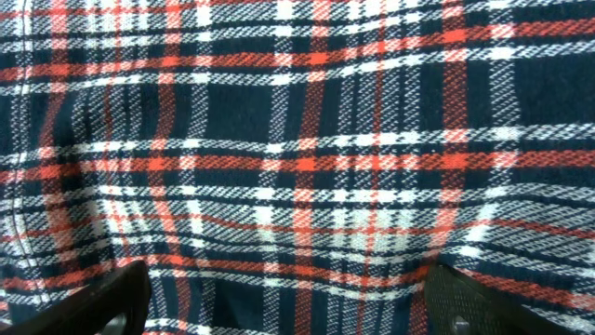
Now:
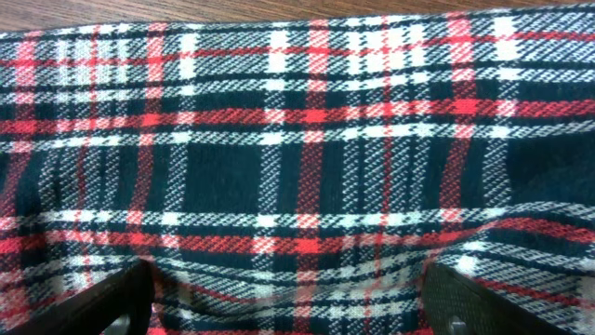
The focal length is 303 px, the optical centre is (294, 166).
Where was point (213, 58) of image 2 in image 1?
[227, 6]
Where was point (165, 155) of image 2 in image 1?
[187, 94]
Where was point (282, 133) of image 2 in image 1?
[289, 75]
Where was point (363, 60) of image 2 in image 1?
[363, 5]
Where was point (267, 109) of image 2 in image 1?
[276, 53]
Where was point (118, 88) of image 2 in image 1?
[140, 35]
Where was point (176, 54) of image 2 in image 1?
[193, 2]
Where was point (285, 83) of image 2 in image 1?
[292, 29]
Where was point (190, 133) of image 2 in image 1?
[208, 74]
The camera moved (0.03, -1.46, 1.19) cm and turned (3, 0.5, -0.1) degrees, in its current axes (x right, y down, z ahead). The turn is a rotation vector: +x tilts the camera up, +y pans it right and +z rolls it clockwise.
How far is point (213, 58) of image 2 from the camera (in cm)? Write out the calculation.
In image 1: (227, 6)
Lens distortion: small
With the camera's turn undone = (227, 6) rotated by (-3, -0.5, 0.1) degrees = (226, 25)
Disparity in y = 25 - 58 = -33 px
Pixels from centre = 25 - 166 = -141 px
Depth = (focal length * move down - pixels from centre * move ahead) / disparity = (303 * (-1.46) - (-141) * 1.19) / (-33) = (-442.38 - (-167.79)) / (-33) = -274.59 / (-33) = 8.3 cm
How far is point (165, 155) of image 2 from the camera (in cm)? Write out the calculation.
In image 1: (187, 94)
Lens distortion: small
With the camera's turn undone = (187, 94) rotated by (-3, -0.5, 0.1) degrees = (185, 110)
Disparity in y = 110 - 155 = -45 px
Pixels from centre = 110 - 166 = -56 px
Depth = (focal length * move down - pixels from centre * move ahead) / disparity = (303 * (-1.46) - (-56) * 1.19) / (-45) = (-442.38 - (-66.64)) / (-45) = -375.74 / (-45) = 8.3 cm
